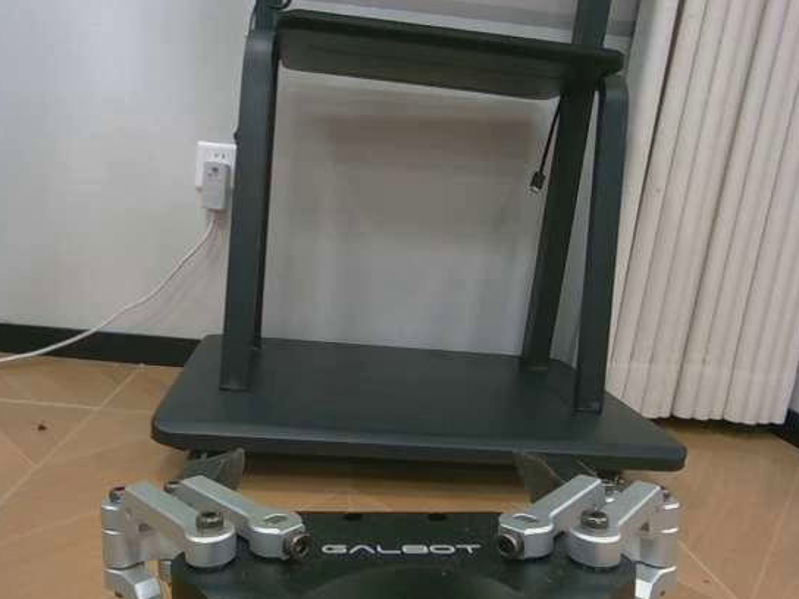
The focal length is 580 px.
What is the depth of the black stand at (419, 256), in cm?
74.1
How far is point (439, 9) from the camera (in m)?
1.012
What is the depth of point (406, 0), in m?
1.007
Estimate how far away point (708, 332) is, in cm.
101.3
